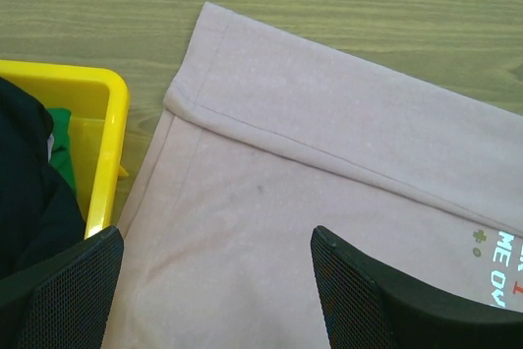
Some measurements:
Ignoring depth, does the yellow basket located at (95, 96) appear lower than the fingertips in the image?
no

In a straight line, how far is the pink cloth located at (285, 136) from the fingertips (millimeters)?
approximately 189 mm

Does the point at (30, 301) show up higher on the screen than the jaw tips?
no

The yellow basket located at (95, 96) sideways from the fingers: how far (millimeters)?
left 93 mm

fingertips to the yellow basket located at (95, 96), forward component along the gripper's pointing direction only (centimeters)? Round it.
approximately 15 cm

